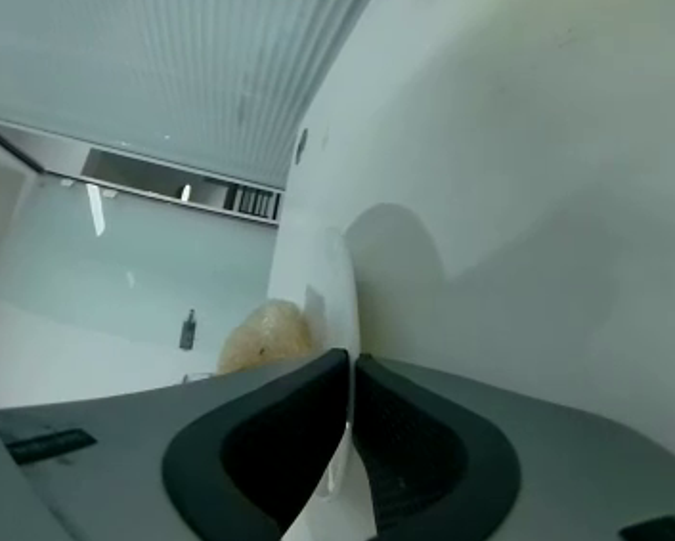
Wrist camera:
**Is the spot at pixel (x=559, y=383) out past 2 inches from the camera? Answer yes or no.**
yes

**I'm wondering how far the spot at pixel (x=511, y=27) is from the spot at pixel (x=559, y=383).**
5.2 inches

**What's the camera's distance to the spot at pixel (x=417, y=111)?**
5.6 inches

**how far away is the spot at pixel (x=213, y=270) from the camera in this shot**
70.8 inches

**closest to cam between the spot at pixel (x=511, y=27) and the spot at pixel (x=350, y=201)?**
the spot at pixel (x=511, y=27)

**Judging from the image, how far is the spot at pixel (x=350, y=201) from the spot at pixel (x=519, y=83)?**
6.2 inches

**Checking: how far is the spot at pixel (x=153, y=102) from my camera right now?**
23.7 inches

